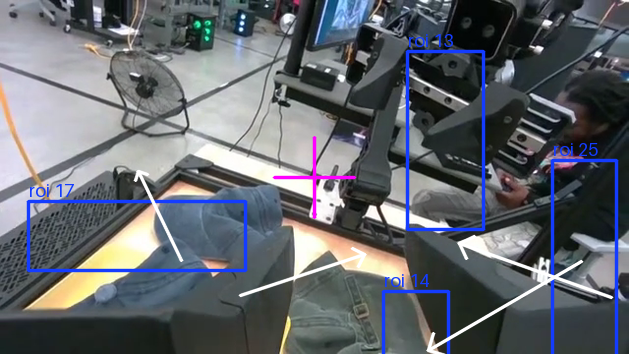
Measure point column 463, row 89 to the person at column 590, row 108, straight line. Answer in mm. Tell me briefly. ~1240 mm
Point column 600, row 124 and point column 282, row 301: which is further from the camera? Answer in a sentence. Point column 600, row 124 lies farther out.
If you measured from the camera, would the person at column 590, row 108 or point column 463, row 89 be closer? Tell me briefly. Looks like point column 463, row 89.
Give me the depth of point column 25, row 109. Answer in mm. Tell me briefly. Estimated at 2321 mm.
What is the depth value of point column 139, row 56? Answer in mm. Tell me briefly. Depth: 2307 mm.
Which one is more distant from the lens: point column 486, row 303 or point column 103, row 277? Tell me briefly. Point column 103, row 277, by depth.
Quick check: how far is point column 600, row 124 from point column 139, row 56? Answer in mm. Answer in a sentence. My estimate is 2703 mm.
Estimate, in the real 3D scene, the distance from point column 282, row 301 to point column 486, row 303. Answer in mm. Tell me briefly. About 49 mm.
